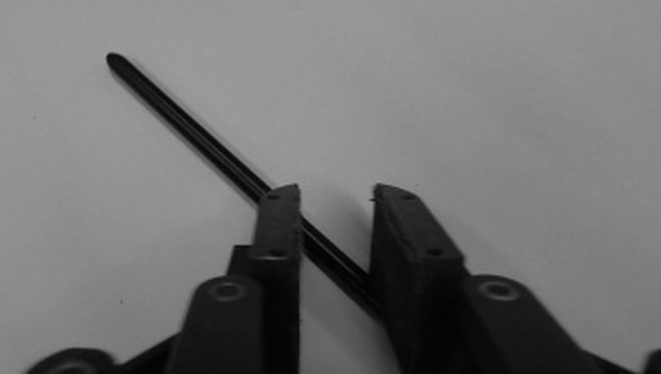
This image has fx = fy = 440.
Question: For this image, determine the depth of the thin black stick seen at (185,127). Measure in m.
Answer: ~0.119 m

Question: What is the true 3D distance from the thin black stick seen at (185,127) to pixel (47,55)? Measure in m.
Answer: ~0.053 m

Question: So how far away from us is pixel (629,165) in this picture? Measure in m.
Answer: ~0.127 m

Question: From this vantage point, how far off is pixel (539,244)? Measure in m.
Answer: ~0.116 m

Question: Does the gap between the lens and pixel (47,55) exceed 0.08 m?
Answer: yes

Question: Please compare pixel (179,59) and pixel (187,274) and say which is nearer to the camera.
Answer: pixel (187,274)

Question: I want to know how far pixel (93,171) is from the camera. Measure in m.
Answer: ~0.114 m

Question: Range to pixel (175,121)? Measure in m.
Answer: ~0.120 m

